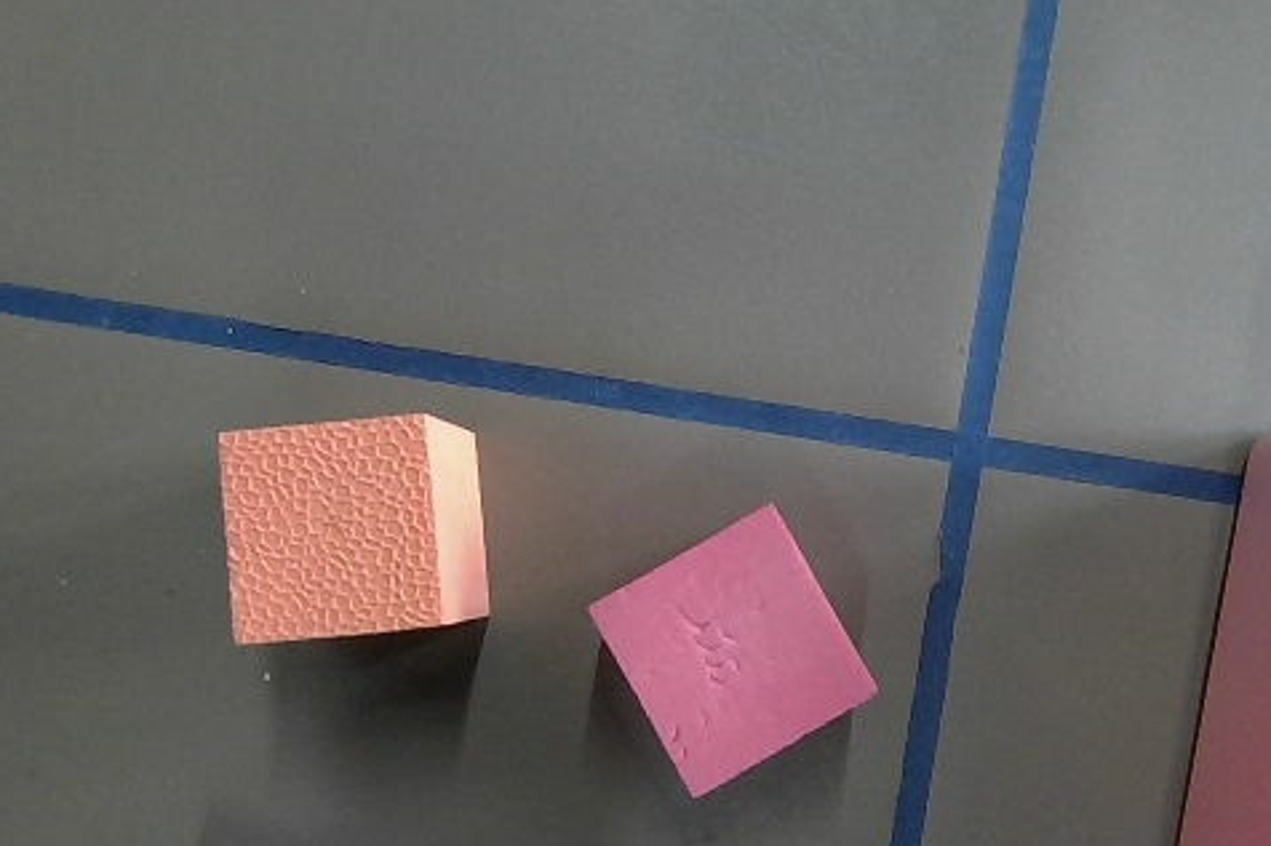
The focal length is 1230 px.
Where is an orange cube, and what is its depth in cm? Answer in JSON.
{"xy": [351, 529], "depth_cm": 34.3}
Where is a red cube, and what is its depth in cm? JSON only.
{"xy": [727, 647], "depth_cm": 34.0}
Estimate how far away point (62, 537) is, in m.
0.406
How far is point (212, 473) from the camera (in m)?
0.405
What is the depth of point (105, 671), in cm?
40.5
